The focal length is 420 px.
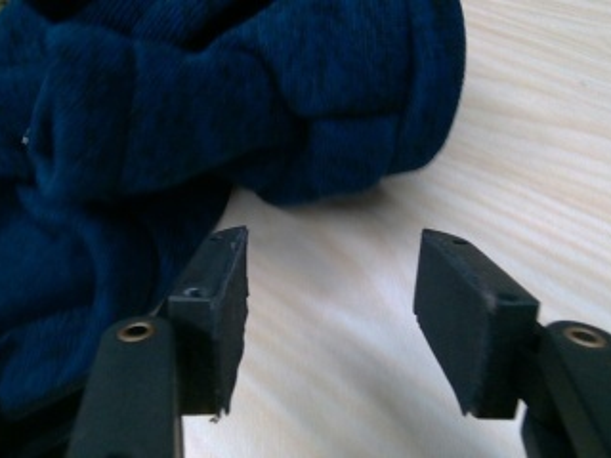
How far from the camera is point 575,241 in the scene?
16.0 centimetres

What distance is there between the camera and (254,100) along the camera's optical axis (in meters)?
0.14

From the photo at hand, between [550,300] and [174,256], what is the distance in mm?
143

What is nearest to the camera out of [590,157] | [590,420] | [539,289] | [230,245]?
[590,420]

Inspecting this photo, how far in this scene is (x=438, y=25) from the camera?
5.24 inches

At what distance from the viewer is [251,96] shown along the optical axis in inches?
5.49

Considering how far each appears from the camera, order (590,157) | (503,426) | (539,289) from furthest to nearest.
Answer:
(590,157), (539,289), (503,426)

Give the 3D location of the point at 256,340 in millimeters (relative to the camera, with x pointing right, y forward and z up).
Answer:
(-18, 154, -41)

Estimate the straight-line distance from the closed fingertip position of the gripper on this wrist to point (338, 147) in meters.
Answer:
0.05

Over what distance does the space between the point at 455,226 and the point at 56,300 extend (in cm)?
15.6

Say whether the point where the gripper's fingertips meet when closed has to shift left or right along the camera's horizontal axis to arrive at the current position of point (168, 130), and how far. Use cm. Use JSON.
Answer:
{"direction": "left", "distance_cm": 5.0}

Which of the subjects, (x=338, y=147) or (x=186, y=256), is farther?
(x=186, y=256)

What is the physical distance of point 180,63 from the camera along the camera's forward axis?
133mm

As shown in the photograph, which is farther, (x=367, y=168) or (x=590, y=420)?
(x=367, y=168)

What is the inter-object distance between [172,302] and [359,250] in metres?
0.11

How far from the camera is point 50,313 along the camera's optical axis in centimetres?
14.9

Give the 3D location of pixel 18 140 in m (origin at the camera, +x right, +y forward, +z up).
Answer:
(-0.127, 0.178, 0.039)

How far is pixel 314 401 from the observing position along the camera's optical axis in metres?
0.14

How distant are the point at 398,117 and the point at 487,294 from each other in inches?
3.51

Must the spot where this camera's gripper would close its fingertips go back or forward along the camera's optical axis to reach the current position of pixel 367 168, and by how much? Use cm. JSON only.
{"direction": "forward", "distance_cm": 4.1}

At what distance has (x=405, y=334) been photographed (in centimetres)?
14.9

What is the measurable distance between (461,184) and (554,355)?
0.403 feet

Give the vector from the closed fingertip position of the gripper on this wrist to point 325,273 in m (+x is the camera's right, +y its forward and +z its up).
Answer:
(0.003, 0.052, -0.011)

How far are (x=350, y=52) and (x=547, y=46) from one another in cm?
13.9

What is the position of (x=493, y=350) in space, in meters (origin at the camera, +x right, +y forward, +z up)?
(0.033, 0.073, -0.021)

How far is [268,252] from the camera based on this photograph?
0.17 metres

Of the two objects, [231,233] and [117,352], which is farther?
[231,233]
